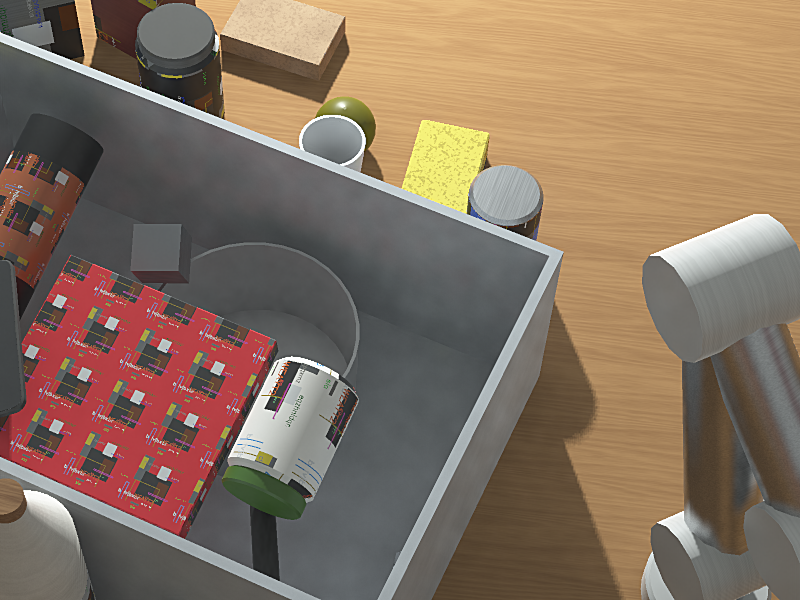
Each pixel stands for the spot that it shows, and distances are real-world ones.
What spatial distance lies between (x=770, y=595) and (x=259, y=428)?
0.498 meters

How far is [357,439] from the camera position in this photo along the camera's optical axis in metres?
1.692

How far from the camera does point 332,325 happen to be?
172.4 cm

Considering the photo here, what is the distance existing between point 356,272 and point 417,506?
238 millimetres

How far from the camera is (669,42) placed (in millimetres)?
1983

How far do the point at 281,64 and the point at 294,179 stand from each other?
338 millimetres

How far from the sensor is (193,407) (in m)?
1.541

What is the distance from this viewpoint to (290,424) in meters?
1.452

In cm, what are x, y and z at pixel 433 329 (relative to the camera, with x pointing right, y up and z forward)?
(3.3, -2.9, 173.8)

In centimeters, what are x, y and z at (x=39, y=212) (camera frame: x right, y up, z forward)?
(-33.2, 8.1, 160.9)

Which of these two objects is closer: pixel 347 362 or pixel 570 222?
pixel 347 362

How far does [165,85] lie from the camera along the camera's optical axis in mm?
1793

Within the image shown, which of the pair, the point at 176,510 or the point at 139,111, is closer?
the point at 176,510

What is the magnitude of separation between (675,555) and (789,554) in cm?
14.9

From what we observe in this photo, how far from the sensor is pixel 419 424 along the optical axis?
5.588ft

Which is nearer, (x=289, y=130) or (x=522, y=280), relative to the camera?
(x=522, y=280)

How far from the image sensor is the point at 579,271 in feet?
5.938
